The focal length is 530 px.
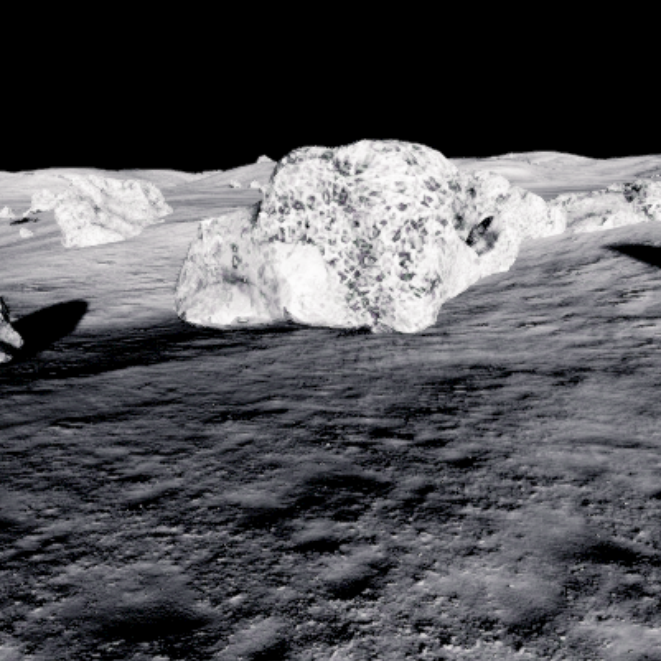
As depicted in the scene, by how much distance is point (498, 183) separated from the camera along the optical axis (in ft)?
121

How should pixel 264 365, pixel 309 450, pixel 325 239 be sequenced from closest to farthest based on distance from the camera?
pixel 309 450
pixel 264 365
pixel 325 239

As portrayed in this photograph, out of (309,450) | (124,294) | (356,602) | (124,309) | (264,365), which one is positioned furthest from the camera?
(124,294)

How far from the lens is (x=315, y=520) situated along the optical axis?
8.11 m

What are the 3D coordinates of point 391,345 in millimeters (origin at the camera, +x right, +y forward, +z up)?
(2229, 19235, -581)

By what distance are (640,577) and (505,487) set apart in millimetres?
2583

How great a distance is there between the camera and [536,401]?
1294 centimetres

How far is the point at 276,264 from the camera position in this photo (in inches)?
810

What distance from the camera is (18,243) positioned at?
248 ft

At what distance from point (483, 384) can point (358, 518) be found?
7.45m

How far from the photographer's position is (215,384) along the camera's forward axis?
15609mm

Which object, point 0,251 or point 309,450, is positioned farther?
point 0,251

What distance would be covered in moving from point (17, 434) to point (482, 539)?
1054 cm

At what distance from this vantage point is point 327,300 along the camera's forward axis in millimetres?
20174

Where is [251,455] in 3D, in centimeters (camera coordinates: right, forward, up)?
(-159, 1052, -254)

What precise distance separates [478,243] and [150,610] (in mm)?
28955

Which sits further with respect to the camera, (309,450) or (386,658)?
(309,450)

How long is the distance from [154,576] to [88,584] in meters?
0.82

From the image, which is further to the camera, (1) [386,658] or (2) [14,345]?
(2) [14,345]

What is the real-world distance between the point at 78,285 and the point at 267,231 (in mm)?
28536

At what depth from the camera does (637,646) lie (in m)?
5.52

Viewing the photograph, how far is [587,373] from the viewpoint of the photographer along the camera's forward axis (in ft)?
48.7

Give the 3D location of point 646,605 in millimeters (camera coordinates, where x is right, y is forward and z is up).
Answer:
(3771, 6114, -3290)
